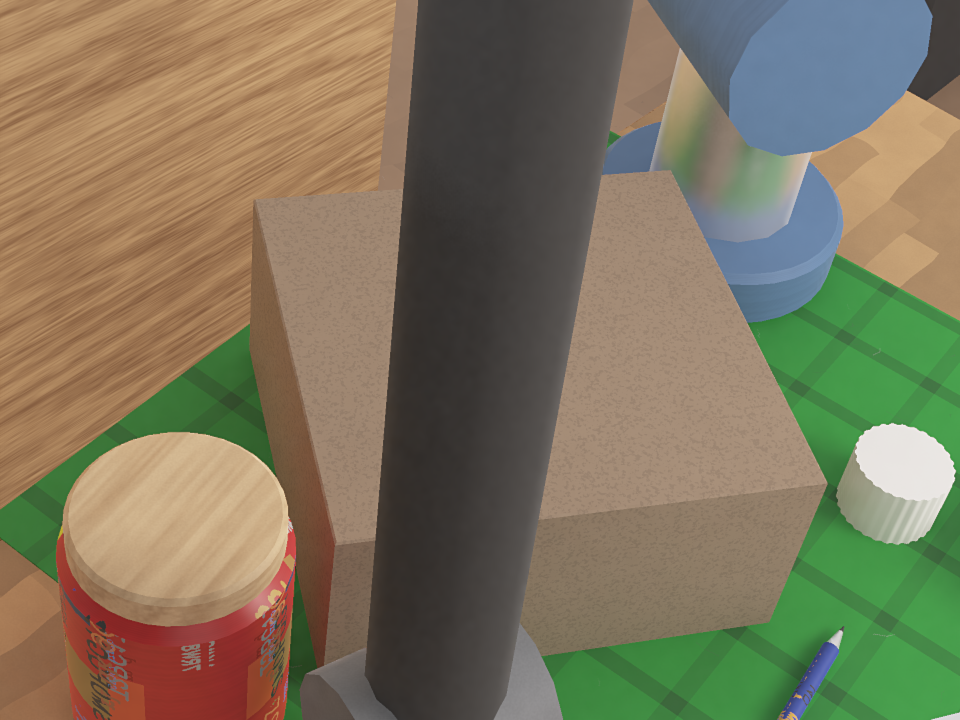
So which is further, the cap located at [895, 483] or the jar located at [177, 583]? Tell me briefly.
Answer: The farther one is the cap.
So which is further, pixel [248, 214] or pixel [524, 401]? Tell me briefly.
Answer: The farther one is pixel [248, 214].
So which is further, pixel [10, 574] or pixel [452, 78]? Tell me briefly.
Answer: The farther one is pixel [10, 574].
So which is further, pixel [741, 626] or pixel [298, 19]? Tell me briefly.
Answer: The farther one is pixel [298, 19].
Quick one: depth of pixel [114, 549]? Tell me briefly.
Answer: I'd estimate 549 mm.
